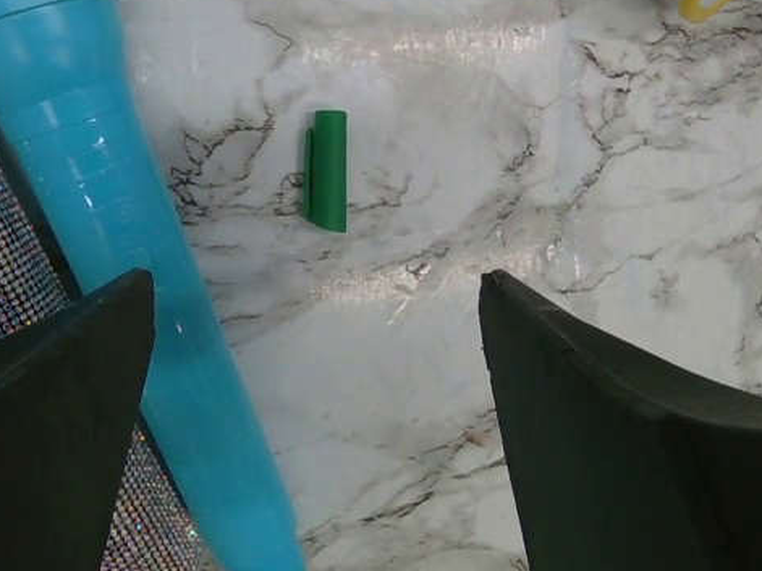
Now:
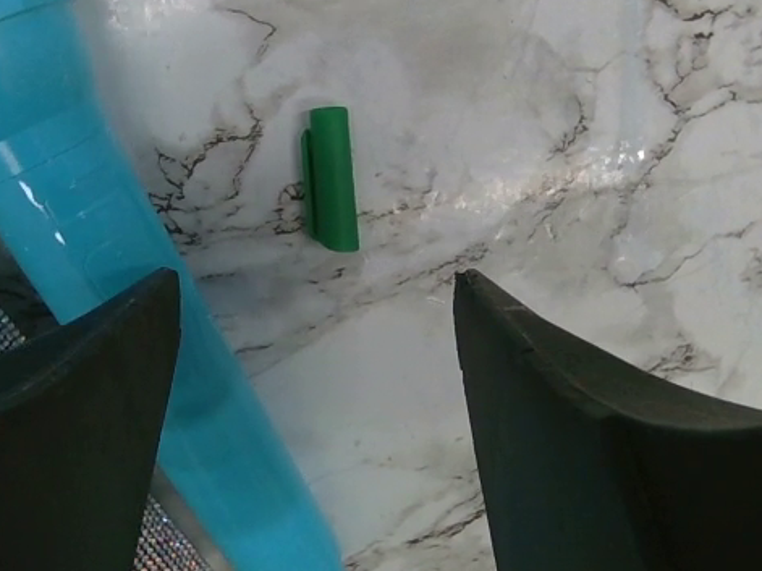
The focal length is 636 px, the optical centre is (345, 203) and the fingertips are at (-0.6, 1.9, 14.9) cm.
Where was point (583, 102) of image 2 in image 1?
[530, 132]
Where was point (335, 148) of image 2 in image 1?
[334, 145]
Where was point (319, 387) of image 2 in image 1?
[298, 359]
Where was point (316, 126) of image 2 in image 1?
[319, 126]
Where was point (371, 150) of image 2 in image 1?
[360, 151]
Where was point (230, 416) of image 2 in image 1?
[214, 381]
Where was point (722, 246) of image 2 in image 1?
[636, 266]
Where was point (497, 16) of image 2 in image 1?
[467, 55]
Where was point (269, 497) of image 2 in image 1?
[241, 470]
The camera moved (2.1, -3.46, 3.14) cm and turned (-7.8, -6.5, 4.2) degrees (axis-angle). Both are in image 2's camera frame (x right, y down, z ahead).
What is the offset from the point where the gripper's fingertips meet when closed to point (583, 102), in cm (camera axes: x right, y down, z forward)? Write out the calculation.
Same point in image 1: (530, 132)
Lens distortion: small
Corrected for the turn = (530, 132) rotated by (7.8, 6.5, -4.2) degrees = (608, 20)
Parallax in y = 20 - 102 = -82 px
Pixels from centre = 20 - 203 = -183 px
Depth = (focal length * move down - pixels from centre * move ahead) / parallax = (636 * (-3.46) - (-183) * 3.14) / (-82) = (-2200.56 - (-574.62)) / (-82) = -1625.94 / (-82) = 19.8 cm
Right of the camera = (x - centre x) * depth / focal length = (583 - 345) * 19.8 / 636 = 7.4 cm
Down from the camera = (y - centre y) * depth / focal length = (102 - 203) * 19.8 / 636 = -3.1 cm
Offset = (right, down, depth) - fingertips = (7.4, -3.1, 19.8) - (-0.6, 1.9, 14.9) = (8.0, -5.0, 4.9) cm
Is that point where the fingertips would close? no
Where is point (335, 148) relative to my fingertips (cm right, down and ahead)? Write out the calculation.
Same point in image 1: (334, 145)
Lens distortion: small
Corrected for the turn = (334, 145) rotated by (7.8, 6.5, -4.2) degrees = (399, 54)
Parallax in y = 54 - 148 = -94 px
Pixels from centre = 54 - 203 = -149 px
Depth = (focal length * move down - pixels from centre * move ahead) / parallax = (636 * (-3.46) - (-149) * 3.14) / (-94) = (-2200.56 - (-467.86)) / (-94) = -1732.7 / (-94) = 18.4 cm
Right of the camera = (x - centre x) * depth / focal length = (335 - 345) * 18.4 / 636 = -0.3 cm
Down from the camera = (y - centre y) * depth / focal length = (148 - 203) * 18.4 / 636 = -1.6 cm
Offset = (right, down, depth) - fingertips = (-0.3, -1.6, 18.4) - (-0.6, 1.9, 14.9) = (0.3, -3.5, 3.5) cm
Is that point where the fingertips would close? no
